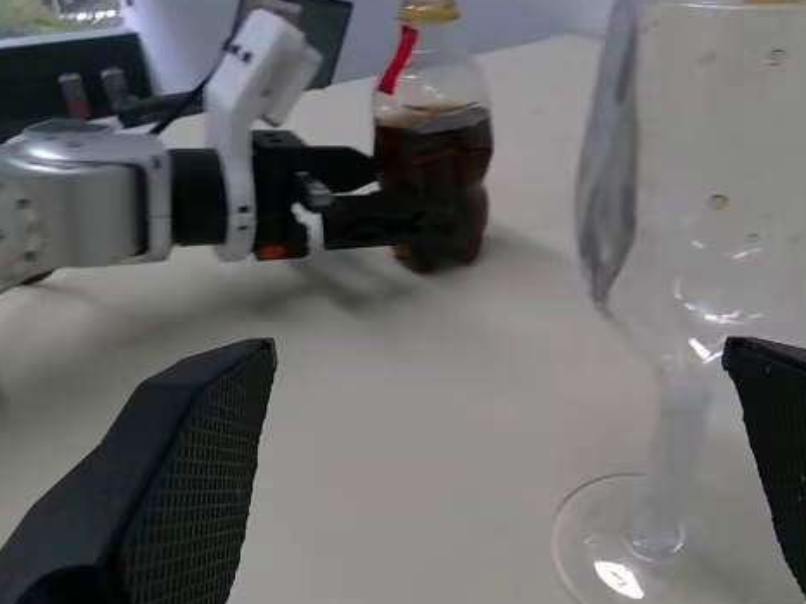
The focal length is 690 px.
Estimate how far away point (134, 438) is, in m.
0.068
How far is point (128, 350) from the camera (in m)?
0.358
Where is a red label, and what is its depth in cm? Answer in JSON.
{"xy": [410, 33], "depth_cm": 35.7}
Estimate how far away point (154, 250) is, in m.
0.345
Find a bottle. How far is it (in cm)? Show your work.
Pixel: (433, 125)
Endpoints: (376, 129), (490, 124)
Span in the image = √((490 - 376)² + (129 - 124)²) = 114 px
True span ≈ 6.4 cm
Distance = focal length · true span / span in the image = 690 · 6.4 / 114 = 38.7 cm
